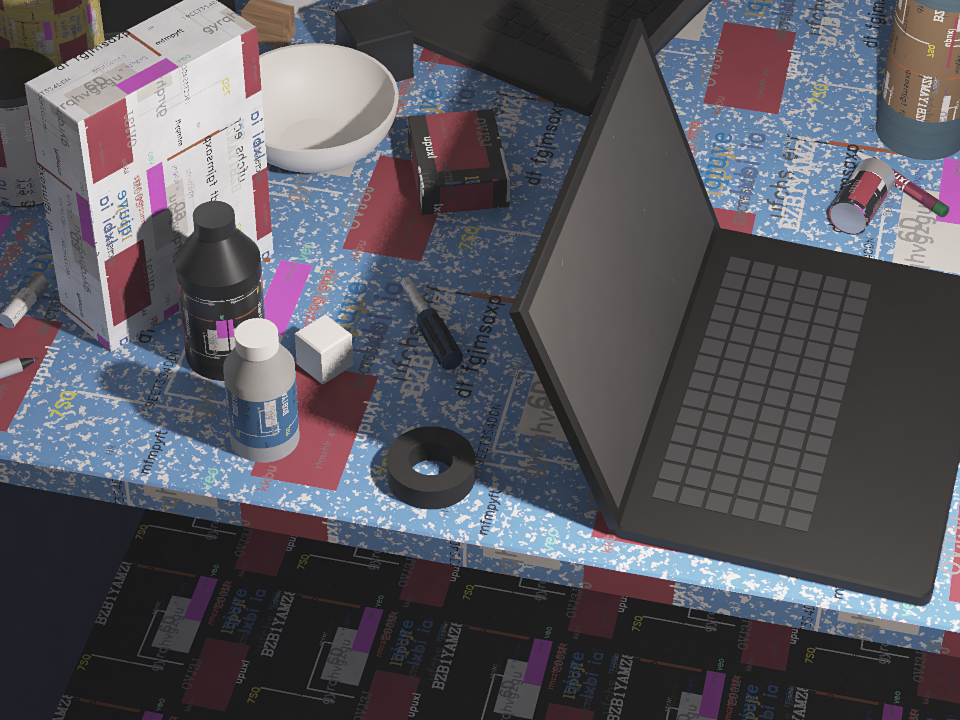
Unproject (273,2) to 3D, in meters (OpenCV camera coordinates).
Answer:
(-0.180, -0.311, 2.013)

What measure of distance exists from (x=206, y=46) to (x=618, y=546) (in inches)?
18.13

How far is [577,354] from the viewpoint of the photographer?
1.57 meters

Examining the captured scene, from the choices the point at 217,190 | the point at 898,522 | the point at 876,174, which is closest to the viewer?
the point at 898,522

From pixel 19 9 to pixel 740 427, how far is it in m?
0.65

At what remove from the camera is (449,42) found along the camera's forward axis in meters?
2.00

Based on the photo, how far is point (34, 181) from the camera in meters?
1.84

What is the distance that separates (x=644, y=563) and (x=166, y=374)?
39.3 cm

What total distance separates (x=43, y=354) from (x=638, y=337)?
17.72 inches

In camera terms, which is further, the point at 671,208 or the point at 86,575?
the point at 86,575

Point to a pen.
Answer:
(915, 191)

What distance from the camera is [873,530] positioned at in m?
1.61

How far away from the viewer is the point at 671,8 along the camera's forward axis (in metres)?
2.04

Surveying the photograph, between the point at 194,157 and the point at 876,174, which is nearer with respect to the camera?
the point at 194,157

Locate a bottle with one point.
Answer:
(261, 393)

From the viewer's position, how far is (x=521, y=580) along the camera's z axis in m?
2.80

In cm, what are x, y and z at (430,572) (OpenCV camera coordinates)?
(-6.0, 25.8, 280.8)

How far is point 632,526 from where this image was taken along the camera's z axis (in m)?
1.61

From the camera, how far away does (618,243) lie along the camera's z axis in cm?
164.9
